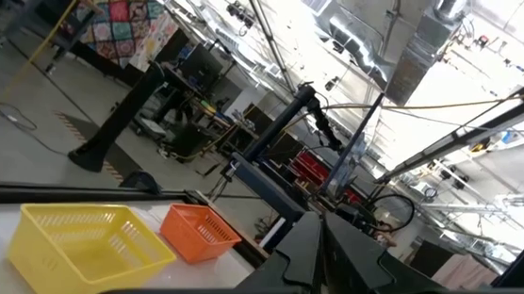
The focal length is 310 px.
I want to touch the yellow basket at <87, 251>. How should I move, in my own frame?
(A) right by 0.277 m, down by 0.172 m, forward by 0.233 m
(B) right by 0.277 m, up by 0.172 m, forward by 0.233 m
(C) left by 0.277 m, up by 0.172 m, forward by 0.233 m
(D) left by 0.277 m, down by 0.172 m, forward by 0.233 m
(D)

